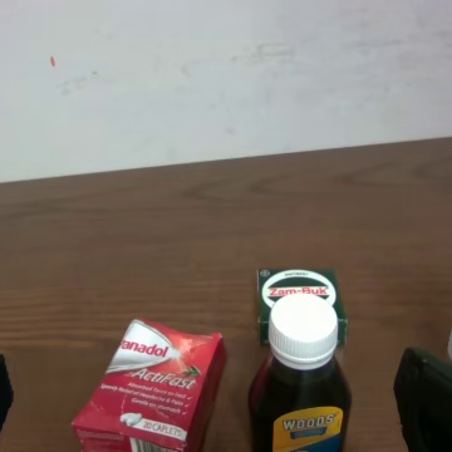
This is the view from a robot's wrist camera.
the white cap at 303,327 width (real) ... 0.029 m.
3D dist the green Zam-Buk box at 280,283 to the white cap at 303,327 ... 0.152 m.
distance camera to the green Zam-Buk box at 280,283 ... 0.328 m.
